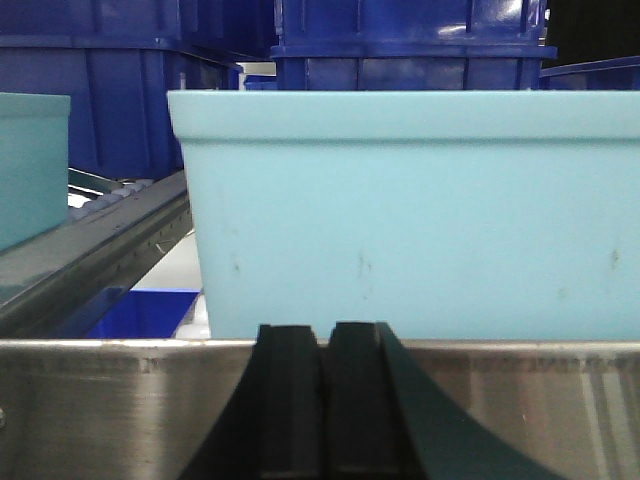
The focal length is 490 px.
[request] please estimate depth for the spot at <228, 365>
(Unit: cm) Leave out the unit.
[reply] 22.0
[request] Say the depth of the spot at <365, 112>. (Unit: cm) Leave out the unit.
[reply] 19.7
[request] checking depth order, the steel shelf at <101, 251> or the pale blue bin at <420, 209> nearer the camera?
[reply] pale blue bin
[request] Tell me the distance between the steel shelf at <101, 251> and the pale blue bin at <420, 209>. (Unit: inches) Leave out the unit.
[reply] 9.2
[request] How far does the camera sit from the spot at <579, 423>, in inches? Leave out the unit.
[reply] 8.6
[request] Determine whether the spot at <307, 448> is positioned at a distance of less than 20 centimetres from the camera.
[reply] yes
